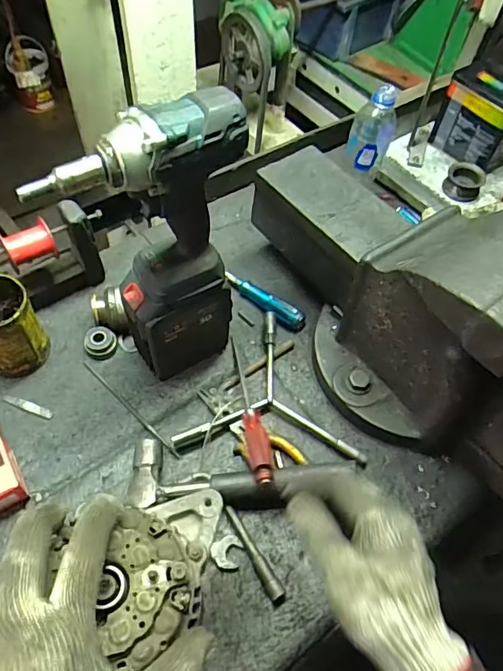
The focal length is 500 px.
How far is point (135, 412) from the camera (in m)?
0.61
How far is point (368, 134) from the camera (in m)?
0.69
